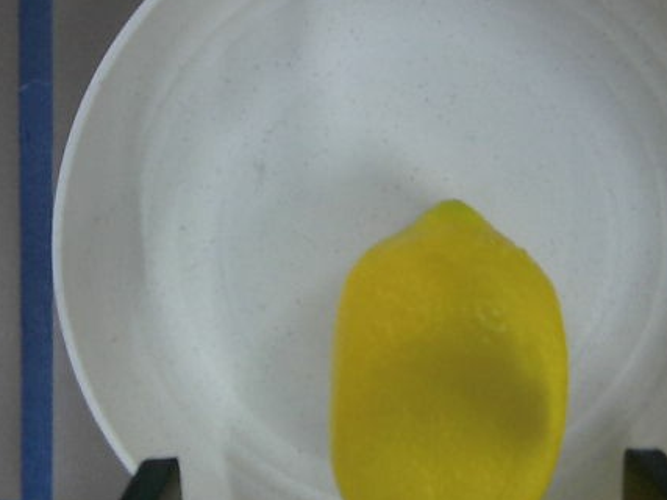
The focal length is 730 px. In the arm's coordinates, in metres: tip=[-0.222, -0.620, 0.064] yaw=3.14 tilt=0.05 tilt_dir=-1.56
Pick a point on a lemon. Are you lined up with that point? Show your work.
Lemon: at (449, 385)
Going straight down, the gripper lands at: (397, 466)
Error right in the image ≈ 0.012 m
Error up in the image ≈ 0.018 m
Image right, in the arm's axes = (cos(yaw), sin(yaw)) = (cos(3.14), sin(3.14)) = (-1.000, 0.002)
Image up, in the arm's axes = (-sin(yaw), cos(yaw)) = (-0.002, -1.000)
Move = error right × image right + error up × image up = 0.012 × (-1.000, 0.002) + 0.018 × (-0.002, -1.000) = (-0.012, -0.018) m
New position = tip + move = (-0.222, -0.620) + (-0.012, -0.018) = (-0.234, -0.638) m
Length of the move = √((-0.012)² + (-0.018)²) = 0.022 m
Lined up (within 0.02 m)? 0.022 ≥ 0.02, so no
